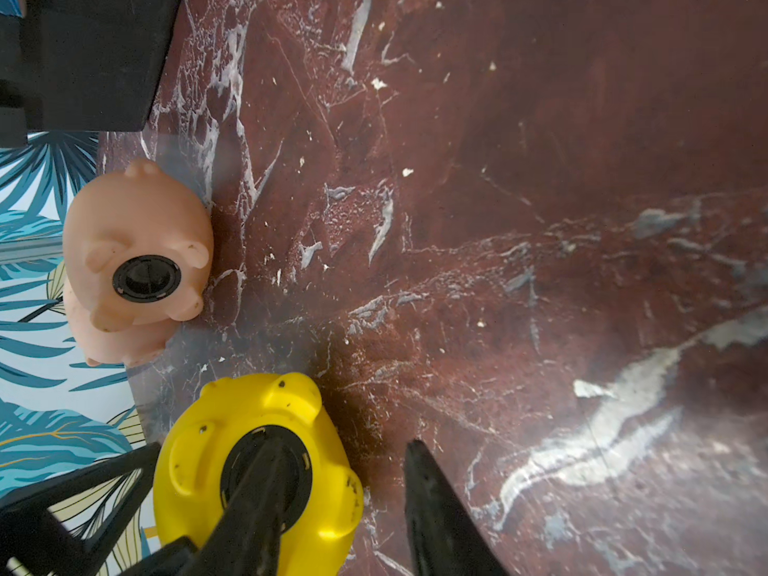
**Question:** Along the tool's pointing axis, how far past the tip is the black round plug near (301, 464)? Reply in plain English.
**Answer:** In the gripper's forward direction, the gap from the tips to the black round plug near (301, 464) measures 4.9 cm.

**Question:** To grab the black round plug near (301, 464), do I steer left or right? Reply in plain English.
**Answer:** Relative to the end effector, the black round plug near (301, 464) falls on the left.

